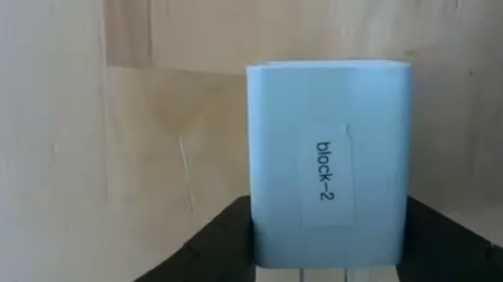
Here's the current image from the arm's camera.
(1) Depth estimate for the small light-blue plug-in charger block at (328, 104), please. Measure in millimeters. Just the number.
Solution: 81
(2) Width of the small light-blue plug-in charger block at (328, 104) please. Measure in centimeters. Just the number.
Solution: 3.4
